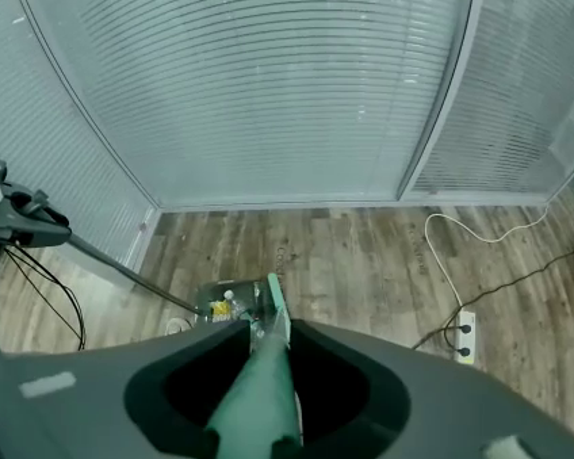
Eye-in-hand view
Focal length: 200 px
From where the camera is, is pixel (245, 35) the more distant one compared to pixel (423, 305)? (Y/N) N
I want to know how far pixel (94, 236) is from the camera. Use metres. about 0.614 metres
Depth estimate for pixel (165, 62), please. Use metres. about 0.427 metres
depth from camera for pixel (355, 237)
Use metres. about 0.858 metres
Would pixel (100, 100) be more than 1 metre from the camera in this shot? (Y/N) N
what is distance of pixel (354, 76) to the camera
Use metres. about 0.487 metres
